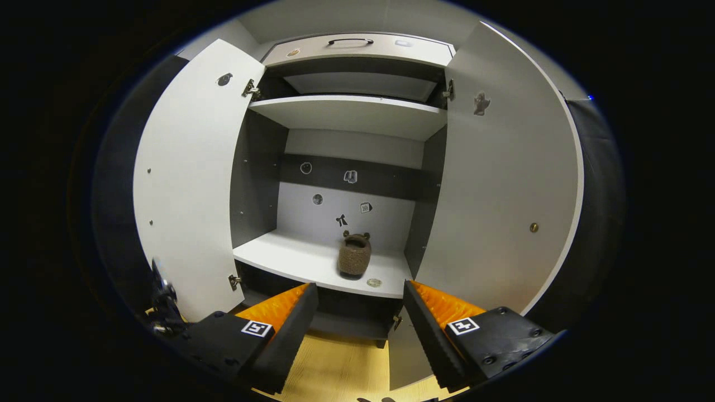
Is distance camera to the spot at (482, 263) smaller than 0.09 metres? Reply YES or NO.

NO

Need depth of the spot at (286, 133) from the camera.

I'd estimate 59 centimetres.

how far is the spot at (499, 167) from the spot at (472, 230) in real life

Around 9 centimetres, point to point.

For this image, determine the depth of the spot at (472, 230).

Approximately 19 centimetres.

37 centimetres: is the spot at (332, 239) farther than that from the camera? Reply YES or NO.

YES

